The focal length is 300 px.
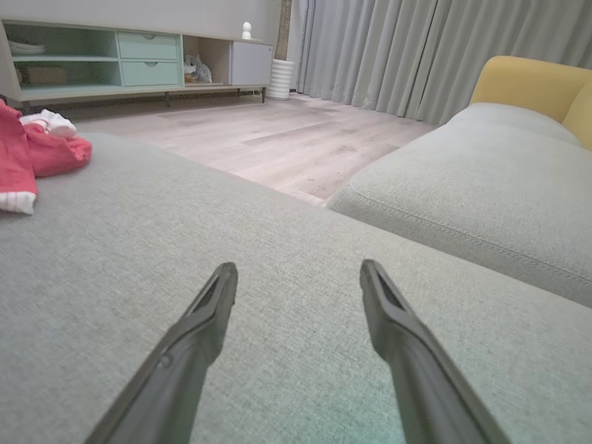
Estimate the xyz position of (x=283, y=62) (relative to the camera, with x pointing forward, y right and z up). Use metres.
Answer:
(3.079, -0.124, 1.548)

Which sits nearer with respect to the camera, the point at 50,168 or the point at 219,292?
the point at 219,292

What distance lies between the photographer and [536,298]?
0.23m

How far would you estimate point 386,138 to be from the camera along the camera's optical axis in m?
2.35

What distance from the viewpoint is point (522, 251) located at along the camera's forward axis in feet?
1.25

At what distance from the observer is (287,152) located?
173.8cm

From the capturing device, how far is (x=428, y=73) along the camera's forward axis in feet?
10.27

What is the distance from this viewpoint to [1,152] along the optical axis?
0.27 metres

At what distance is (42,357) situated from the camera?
0.13 m

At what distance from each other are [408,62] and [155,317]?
3.66 m

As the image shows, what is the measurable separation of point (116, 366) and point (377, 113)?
11.729 ft

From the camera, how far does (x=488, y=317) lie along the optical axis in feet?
0.62

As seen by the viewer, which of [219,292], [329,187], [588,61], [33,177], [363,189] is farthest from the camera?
[588,61]

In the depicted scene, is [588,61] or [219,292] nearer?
[219,292]

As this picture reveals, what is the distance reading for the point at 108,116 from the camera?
195.7 centimetres

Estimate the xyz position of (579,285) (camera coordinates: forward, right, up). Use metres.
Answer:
(0.348, 0.338, -0.075)

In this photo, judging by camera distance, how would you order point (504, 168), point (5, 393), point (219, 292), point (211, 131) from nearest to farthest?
1. point (219, 292)
2. point (5, 393)
3. point (504, 168)
4. point (211, 131)

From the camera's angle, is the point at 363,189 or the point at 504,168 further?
the point at 504,168

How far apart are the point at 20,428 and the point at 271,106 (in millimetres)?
3014

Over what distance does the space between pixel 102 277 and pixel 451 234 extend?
15.91 inches

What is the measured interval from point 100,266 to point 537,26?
3.63 metres

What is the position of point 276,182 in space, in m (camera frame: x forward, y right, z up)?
(1.346, -0.085, 0.172)

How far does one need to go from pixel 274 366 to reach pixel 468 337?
0.12m
